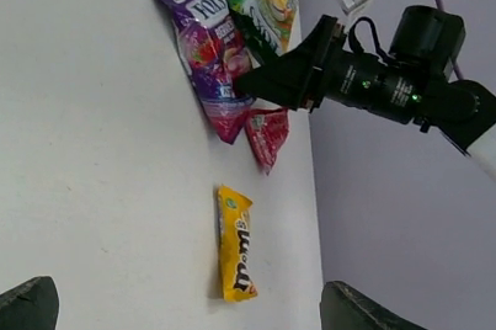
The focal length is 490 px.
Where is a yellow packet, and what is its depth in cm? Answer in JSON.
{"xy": [233, 205], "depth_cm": 54.2}
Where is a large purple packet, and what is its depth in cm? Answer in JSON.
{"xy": [211, 48], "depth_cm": 50.5}
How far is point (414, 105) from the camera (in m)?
0.513
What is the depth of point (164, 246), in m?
0.451
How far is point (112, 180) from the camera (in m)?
0.396
